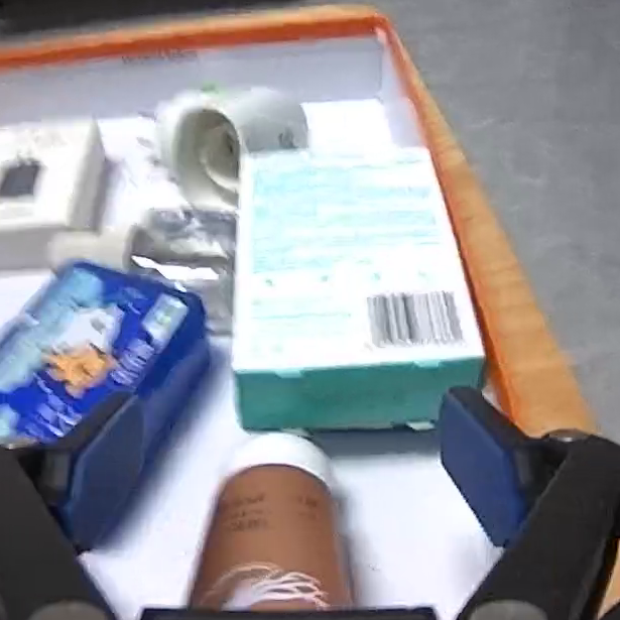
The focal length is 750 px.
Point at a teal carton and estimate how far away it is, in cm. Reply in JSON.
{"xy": [344, 262], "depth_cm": 22.8}
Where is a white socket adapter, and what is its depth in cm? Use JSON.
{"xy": [228, 136], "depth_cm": 30.3}
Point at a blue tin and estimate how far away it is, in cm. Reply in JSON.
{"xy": [82, 358], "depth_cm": 22.9}
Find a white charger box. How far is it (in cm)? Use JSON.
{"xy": [26, 197], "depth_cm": 30.6}
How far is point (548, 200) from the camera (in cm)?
92.5
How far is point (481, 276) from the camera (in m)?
0.294
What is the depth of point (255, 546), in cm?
16.2
